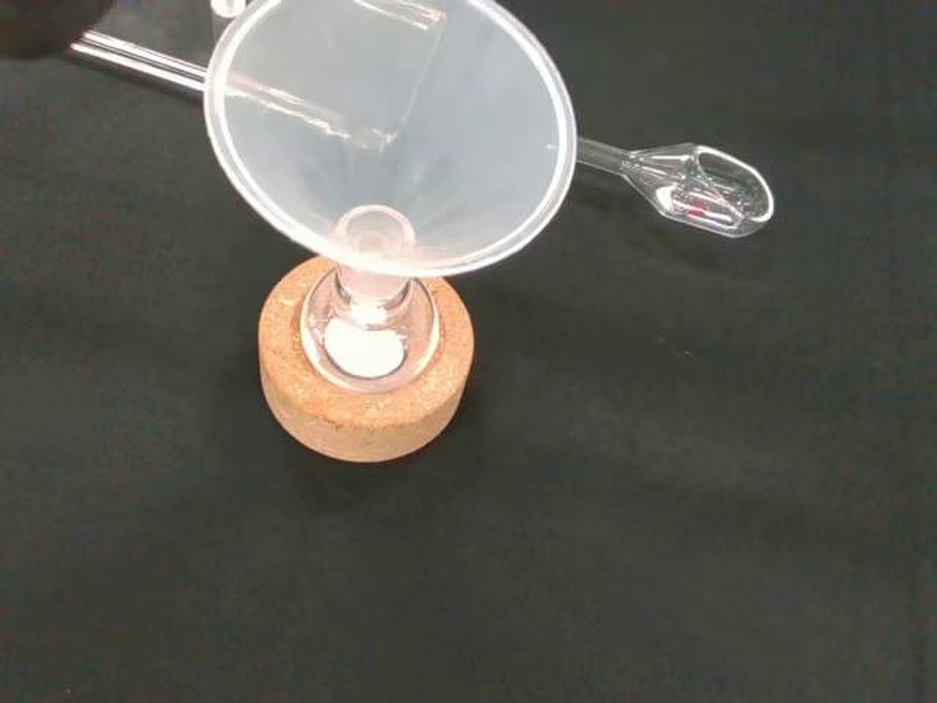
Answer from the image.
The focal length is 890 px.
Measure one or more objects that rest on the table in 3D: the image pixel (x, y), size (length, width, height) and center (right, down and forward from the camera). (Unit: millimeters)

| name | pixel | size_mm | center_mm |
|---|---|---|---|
| glass spatula spoon | [706, 188] | [93, 29, 23] | [97, -80, 422] |

